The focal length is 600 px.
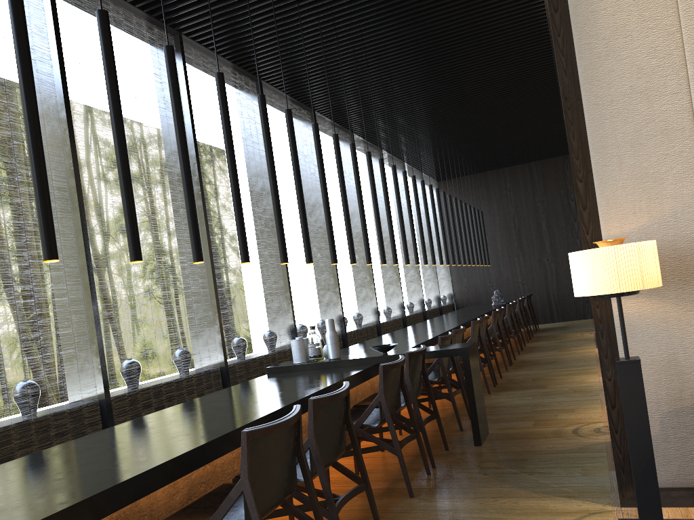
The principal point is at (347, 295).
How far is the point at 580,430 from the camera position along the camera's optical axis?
4.61 m

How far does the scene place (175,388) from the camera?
4976 mm

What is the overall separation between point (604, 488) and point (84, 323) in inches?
138

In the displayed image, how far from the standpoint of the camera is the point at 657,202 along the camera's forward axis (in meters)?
2.96

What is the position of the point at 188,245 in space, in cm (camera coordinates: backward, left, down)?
(-567, 150, -47)

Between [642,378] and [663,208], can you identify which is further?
[663,208]

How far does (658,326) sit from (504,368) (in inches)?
214

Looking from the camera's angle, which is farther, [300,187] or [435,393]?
[435,393]

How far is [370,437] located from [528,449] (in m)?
1.33

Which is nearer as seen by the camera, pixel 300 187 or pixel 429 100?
pixel 300 187

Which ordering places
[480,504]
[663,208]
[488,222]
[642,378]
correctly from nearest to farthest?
[642,378]
[663,208]
[480,504]
[488,222]

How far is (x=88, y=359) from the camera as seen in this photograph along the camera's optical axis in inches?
166

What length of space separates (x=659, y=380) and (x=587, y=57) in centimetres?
167

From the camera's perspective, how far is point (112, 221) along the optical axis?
15.0 ft

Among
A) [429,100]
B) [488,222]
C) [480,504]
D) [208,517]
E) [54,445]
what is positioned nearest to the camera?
[208,517]

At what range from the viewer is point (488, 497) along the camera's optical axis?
3.47 metres

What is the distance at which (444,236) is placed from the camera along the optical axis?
31.8ft

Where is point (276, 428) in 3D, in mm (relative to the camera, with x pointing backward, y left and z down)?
(-2311, 270, 514)

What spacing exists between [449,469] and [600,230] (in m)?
1.93

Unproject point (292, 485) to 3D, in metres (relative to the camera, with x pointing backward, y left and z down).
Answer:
(-2.57, 0.23, 0.81)

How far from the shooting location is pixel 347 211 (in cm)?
574

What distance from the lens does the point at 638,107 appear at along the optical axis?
9.76 feet

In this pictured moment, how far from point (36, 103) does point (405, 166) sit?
1089cm
